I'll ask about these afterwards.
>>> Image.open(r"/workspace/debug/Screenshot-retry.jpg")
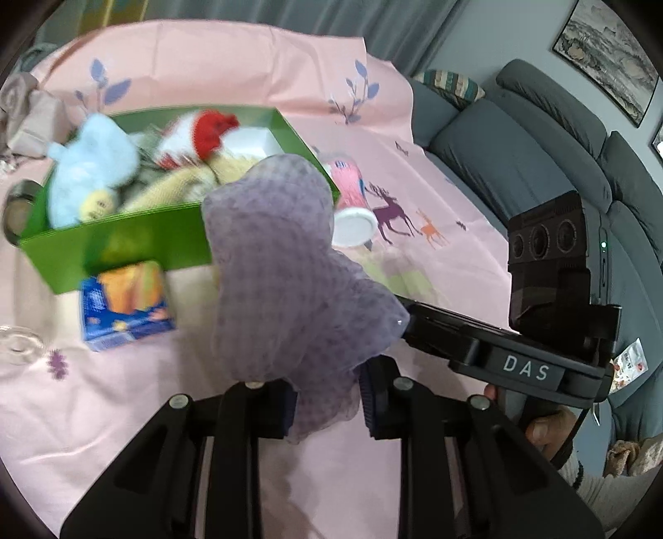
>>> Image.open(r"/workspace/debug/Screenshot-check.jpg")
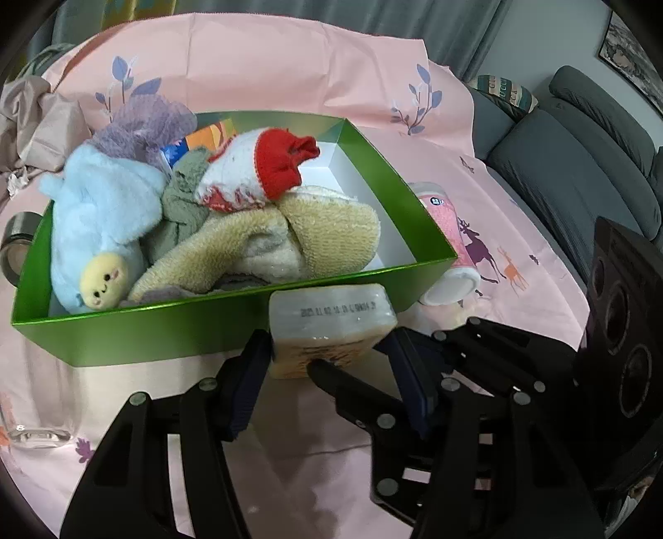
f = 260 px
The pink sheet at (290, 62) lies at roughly 31.8 centimeters from the camera.
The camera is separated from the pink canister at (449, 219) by 20.4 centimeters.
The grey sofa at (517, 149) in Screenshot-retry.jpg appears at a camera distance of 63.8 centimeters.
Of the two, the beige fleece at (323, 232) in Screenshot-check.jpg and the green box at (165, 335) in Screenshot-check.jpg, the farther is the beige fleece.
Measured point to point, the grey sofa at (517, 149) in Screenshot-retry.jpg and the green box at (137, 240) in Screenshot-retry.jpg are 101.3 centimeters apart.
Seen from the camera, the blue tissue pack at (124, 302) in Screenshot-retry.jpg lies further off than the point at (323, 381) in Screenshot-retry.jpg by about 2.5 centimeters.
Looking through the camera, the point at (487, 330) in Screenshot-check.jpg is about 11.9 centimeters away.
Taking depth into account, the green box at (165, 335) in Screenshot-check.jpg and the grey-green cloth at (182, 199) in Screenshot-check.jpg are 7.9 centimeters apart.
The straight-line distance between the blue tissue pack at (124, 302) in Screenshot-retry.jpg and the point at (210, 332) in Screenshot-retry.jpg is 6.8 centimeters.
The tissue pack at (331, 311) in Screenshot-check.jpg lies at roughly 10.1 centimeters from the camera.
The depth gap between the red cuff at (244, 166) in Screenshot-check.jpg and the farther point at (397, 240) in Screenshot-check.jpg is 9.6 centimeters.
